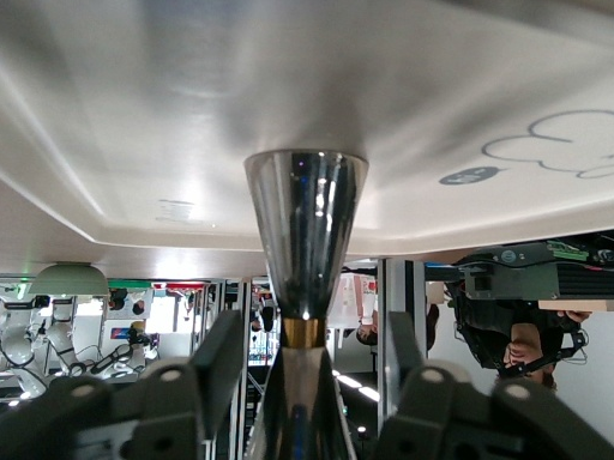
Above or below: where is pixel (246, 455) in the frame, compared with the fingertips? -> below
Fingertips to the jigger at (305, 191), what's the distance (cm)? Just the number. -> 6.6
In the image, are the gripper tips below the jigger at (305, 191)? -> yes
